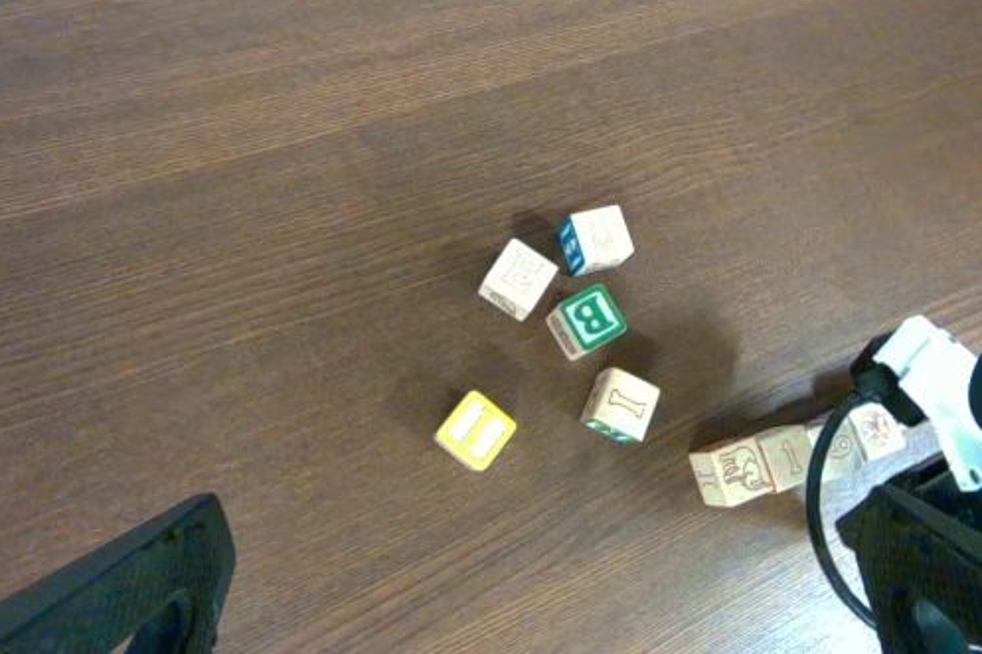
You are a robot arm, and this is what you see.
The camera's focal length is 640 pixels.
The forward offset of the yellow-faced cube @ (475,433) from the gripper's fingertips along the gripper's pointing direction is 188 mm.
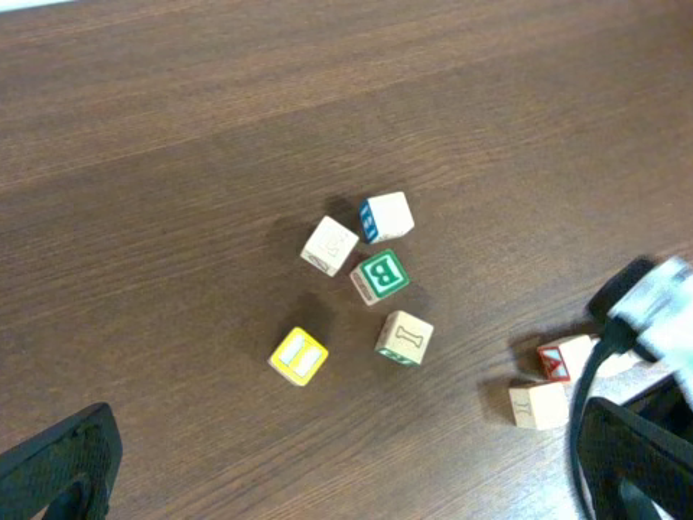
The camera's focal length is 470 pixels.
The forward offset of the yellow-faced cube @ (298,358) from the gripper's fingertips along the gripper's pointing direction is 188 mm.
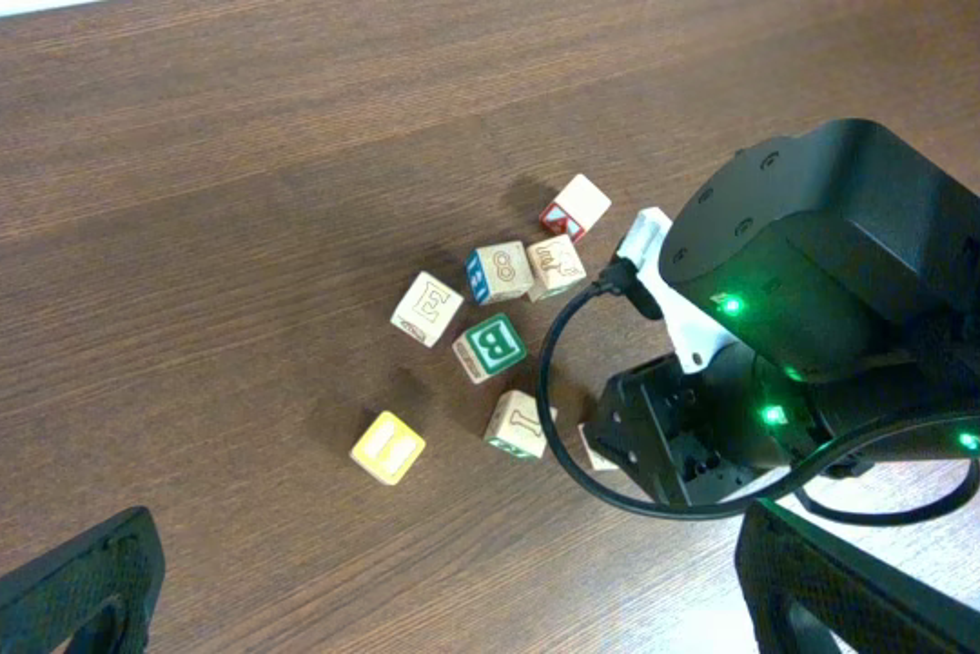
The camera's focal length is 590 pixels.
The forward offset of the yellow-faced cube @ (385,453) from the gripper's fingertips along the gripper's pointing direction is 187 mm.
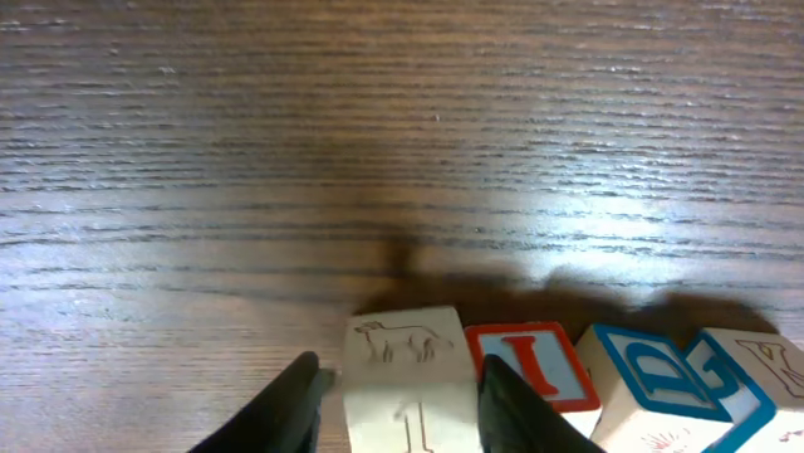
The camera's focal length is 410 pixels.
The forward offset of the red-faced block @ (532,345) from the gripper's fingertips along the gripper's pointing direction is 15 mm.
